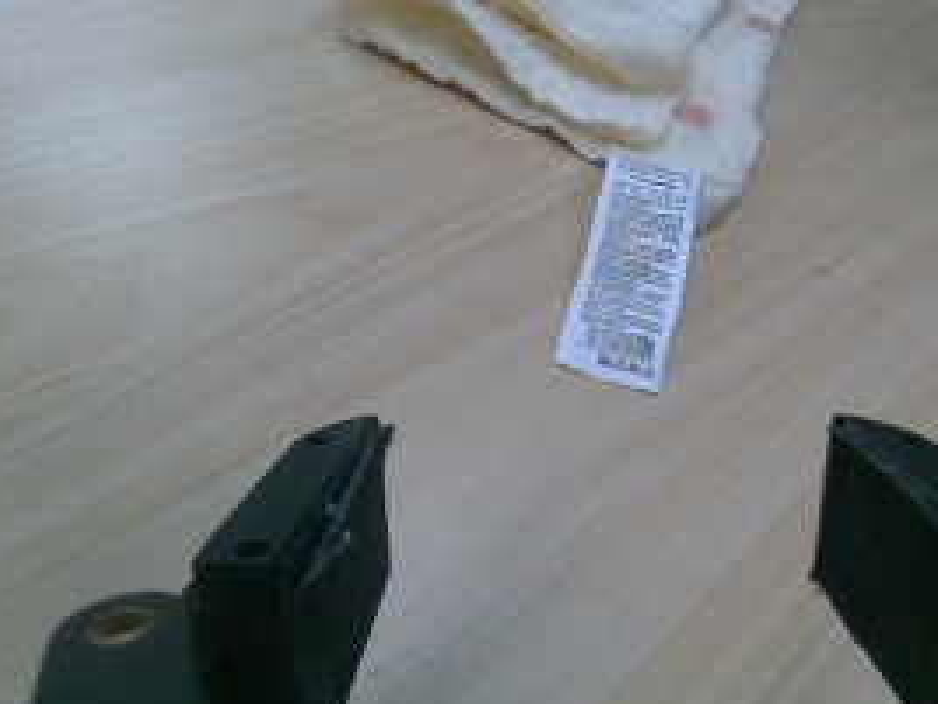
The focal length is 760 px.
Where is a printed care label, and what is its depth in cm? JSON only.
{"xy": [631, 274], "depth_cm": 21.4}
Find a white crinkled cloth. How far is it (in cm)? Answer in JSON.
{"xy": [631, 75], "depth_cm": 26.3}
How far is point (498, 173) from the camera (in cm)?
23.7
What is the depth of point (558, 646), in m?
0.153
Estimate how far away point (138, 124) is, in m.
0.212
